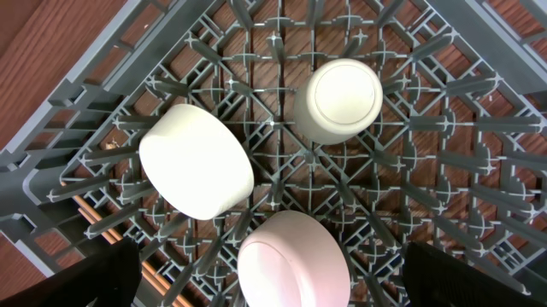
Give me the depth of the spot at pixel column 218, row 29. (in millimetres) Roughly 325 mm.
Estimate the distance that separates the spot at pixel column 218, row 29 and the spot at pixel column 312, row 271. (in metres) Roughly 0.280 m.
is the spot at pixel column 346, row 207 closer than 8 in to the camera No.
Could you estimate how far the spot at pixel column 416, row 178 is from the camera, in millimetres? Roughly 332 mm.
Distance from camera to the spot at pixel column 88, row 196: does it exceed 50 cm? No.
